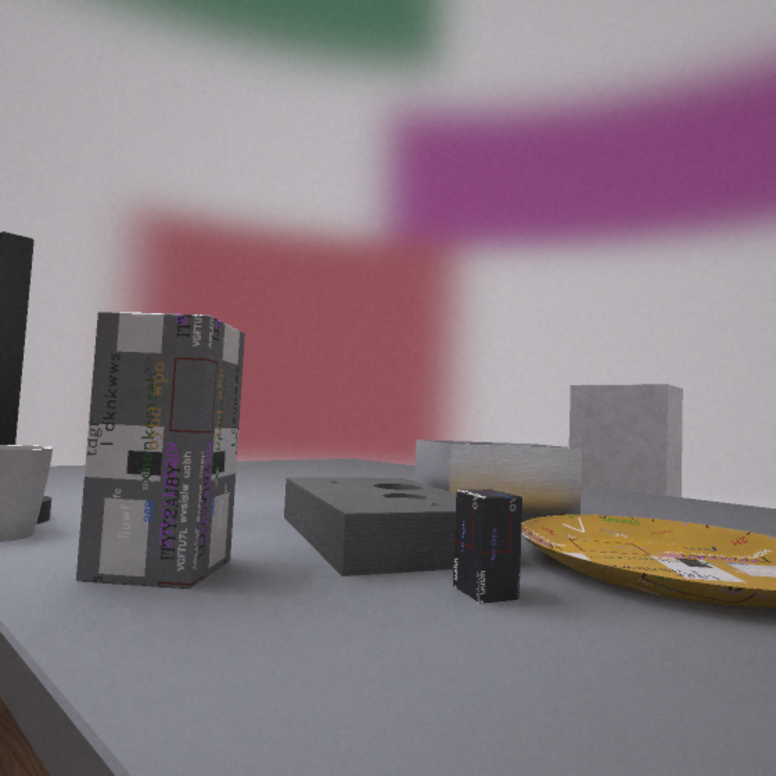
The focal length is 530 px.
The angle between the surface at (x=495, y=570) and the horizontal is 90°.
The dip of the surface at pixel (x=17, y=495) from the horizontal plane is 83°.
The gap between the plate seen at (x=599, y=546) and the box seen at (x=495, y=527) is 5 centimeters.
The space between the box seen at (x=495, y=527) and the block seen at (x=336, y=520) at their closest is 4 centimeters.
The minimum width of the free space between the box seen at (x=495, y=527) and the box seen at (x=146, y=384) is 16 centimeters.
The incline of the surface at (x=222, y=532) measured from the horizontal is 90°.
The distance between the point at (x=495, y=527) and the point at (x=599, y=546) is 21 centimeters.
